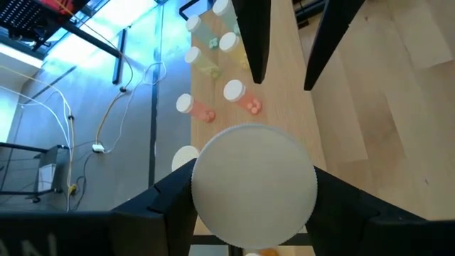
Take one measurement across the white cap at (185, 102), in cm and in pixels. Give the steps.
True size ≈ 2.6 cm
Opposite edges: (185, 94), (185, 112)
Size in the image = 112 - 94 = 18 px
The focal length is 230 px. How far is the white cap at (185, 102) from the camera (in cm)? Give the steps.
Distance = focal length * true size / size in the image = 230 * 2.6 / 18 = 33.2 cm
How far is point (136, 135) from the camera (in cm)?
203.1
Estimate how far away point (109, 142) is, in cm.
224.6
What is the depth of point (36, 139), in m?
3.255
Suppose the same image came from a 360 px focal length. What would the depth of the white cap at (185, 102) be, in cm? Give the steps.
Distance = focal length * true size / size in the image = 360 * 2.6 / 18 = 52.0 cm
